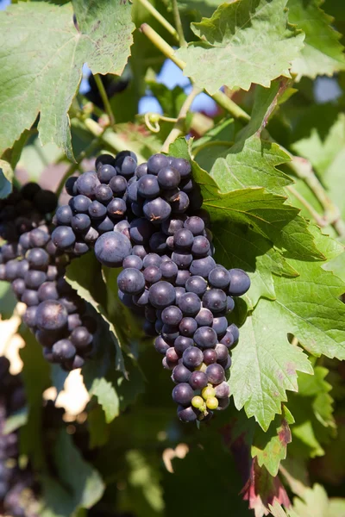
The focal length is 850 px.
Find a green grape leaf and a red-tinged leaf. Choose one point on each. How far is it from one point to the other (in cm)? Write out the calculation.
Green grape leaf: pixel (265, 364), depth ≈ 46.5 cm
Red-tinged leaf: pixel (263, 490), depth ≈ 49.5 cm
Gap across the image ≈ 7.7 cm
Depth gap = 49.5 - 46.5 = 3.0 cm
Straight-line distance = √(gap across the image² + depth gap²) = √(7.7² + 3.0²) = 8.3 cm
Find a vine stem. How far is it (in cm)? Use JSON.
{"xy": [180, 120], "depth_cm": 51.0}
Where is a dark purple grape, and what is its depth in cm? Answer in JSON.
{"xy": [112, 248], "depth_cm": 45.7}
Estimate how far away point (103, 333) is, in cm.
53.8
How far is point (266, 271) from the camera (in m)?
0.472
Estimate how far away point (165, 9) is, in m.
0.577
